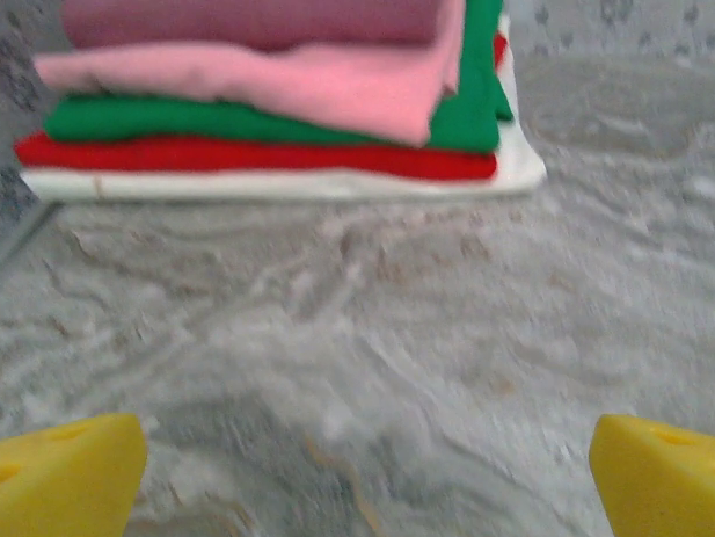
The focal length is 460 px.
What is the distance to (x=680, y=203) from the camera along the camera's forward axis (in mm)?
239

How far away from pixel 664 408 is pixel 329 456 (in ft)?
0.412

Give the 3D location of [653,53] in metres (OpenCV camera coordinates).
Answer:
(0.233, -0.169, 0.355)

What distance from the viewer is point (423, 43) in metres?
0.236

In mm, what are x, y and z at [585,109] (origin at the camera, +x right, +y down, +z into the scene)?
(154, -107, 304)

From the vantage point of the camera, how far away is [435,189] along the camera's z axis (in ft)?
0.804

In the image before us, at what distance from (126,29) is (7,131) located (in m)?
0.148

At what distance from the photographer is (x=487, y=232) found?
23.3cm

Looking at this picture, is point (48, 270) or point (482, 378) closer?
point (482, 378)

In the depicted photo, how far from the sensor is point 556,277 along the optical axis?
0.211 metres

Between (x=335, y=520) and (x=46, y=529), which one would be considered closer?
(x=46, y=529)

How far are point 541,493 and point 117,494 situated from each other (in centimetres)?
13.0

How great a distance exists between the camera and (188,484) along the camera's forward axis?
159 millimetres

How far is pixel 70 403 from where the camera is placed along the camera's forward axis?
0.182 metres

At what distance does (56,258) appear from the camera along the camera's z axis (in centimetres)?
23.8

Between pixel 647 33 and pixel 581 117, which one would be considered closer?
pixel 581 117

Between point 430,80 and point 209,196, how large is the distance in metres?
0.135

